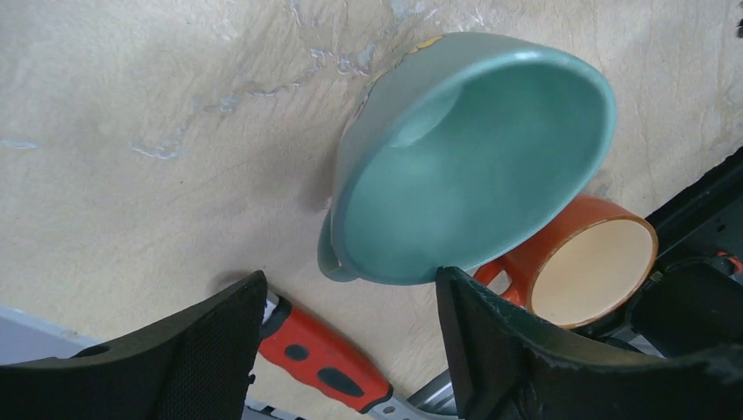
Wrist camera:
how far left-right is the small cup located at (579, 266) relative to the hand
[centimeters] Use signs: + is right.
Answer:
9.6
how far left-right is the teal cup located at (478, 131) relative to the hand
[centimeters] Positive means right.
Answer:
4.8
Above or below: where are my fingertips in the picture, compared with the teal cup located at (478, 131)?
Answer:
below
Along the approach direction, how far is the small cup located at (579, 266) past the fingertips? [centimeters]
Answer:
1.1
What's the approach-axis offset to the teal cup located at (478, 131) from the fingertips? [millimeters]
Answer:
43
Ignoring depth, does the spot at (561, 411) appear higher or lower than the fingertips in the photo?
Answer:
lower
